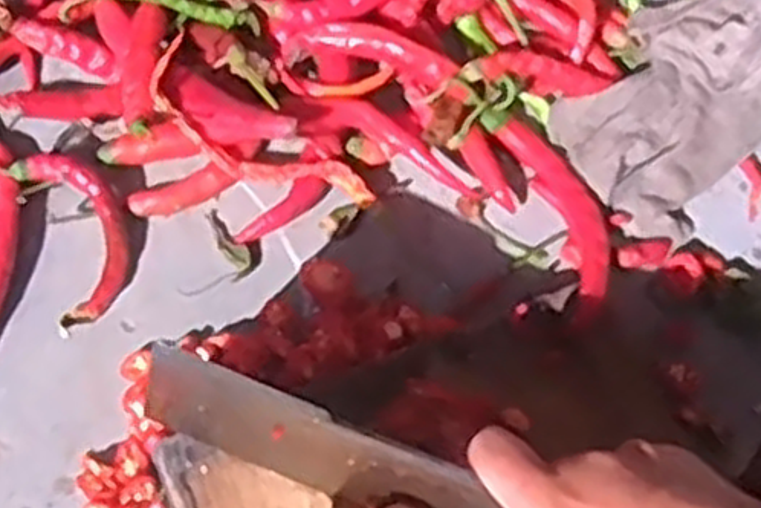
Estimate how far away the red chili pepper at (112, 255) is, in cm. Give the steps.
Edges: (40, 153), (97, 319)
Physical size ≈ 8.9 cm
Size in pixels = √((97 − 40)² + (319 − 153)²) = 176 px
Focal length ≈ 1080 px
Distance from the camera = focal length × physical size ÷ size in pixels = 1080 × 8.9 ÷ 176 = 54.6 cm
